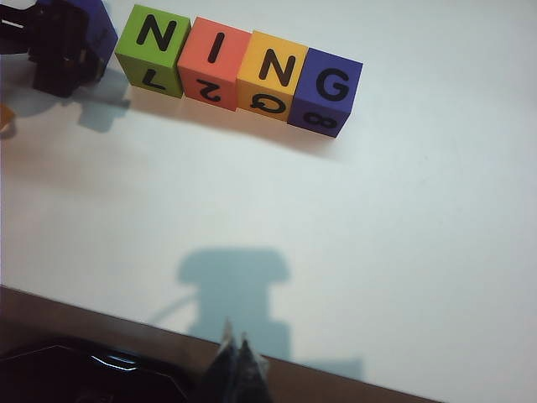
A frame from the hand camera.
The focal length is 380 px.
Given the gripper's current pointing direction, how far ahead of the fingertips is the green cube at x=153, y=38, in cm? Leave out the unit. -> 28.7
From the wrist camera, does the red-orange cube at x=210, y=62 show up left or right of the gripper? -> left
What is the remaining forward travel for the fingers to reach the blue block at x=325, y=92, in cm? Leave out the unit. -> 26.9
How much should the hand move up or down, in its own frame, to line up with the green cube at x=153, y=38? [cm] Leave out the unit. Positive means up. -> +2.9
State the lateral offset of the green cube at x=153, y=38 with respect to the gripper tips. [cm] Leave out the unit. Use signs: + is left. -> +9.9
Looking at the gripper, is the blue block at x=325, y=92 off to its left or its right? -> right
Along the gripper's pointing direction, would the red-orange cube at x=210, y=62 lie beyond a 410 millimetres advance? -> No
